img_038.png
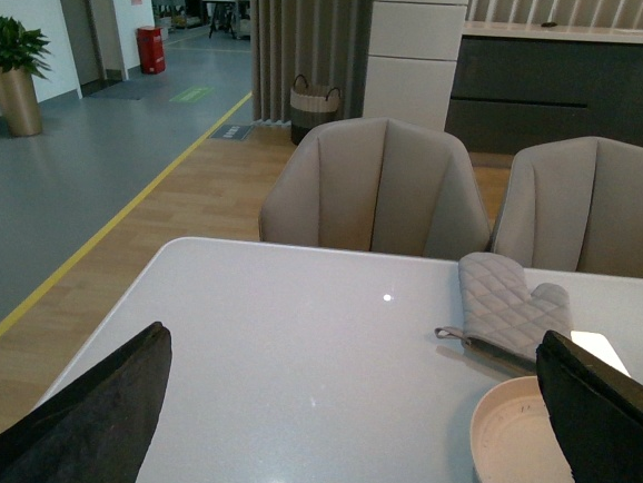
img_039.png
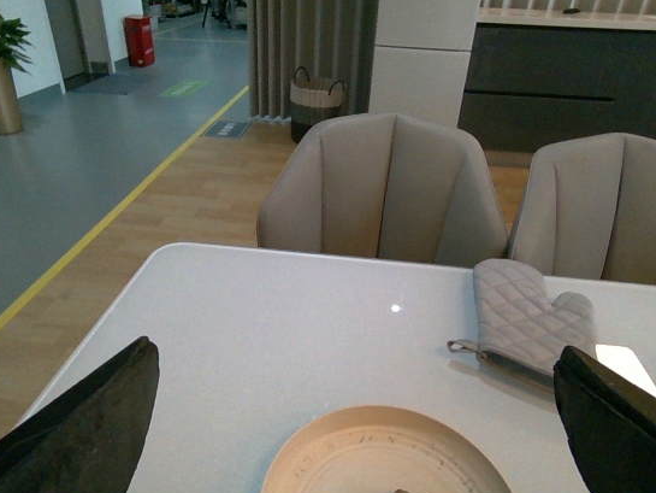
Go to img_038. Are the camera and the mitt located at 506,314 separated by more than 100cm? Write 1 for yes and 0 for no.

0

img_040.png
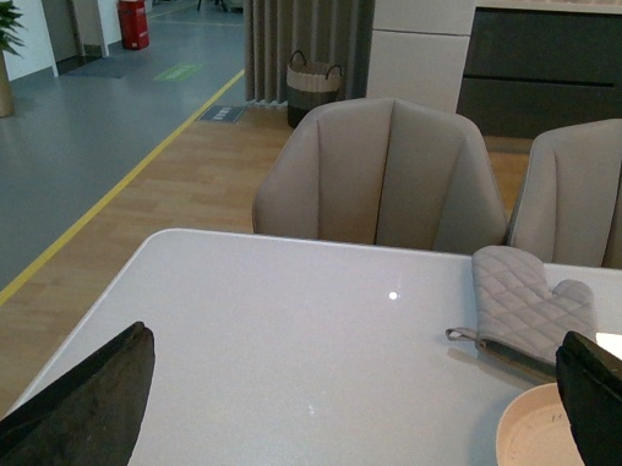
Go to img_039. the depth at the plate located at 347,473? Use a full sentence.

The z-distance from the camera to the plate located at 347,473 is 46.0cm.

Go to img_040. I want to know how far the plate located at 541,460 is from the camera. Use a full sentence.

The depth at the plate located at 541,460 is 46.1cm.

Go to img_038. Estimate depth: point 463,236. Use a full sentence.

Looking through the camera, point 463,236 is about 86.7cm away.

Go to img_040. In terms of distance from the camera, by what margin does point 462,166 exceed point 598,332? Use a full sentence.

Relative to the camera, point 462,166 is deeper than point 598,332 by 22.4cm.

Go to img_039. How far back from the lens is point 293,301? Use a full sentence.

The camera's distance to point 293,301 comes out to 71.0cm.

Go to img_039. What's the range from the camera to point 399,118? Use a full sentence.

The estimated depth of point 399,118 from the camera is 89.4cm.

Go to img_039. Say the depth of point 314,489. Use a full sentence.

The depth at point 314,489 is 44.2cm.

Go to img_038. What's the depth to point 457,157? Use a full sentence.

Point 457,157 lies at roughly 86.4cm from the camera.

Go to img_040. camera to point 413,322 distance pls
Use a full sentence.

Measured from the camera, point 413,322 is 64.4cm away.

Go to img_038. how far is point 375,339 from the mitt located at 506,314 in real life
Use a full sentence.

A straight line from the mitt located at 506,314 to point 375,339 would be 18.6cm long.

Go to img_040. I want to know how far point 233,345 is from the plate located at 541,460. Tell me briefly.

Straight-line distance, point 233,345 to the plate located at 541,460: 35.5cm.

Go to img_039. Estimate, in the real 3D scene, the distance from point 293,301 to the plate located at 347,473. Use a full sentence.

The 3D distance between point 293,301 and the plate located at 347,473 comes to 29.4cm.

